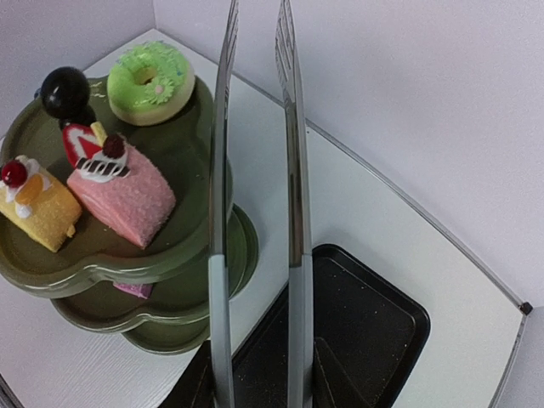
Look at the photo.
**Question:** After a vertical cut through the gripper's center, which piece, left or right, should I keep to hold on to the green iced doughnut?
**Answer:** left

**Question:** If I crop the image to keep only what lies right of the gripper, will the green iced doughnut still be in the crop?
**Answer:** no

**Question:** If I flick the tray at 97,255 sideways toward whichever left-or-right border of the image is closest, does it go left or right?
**Answer:** left

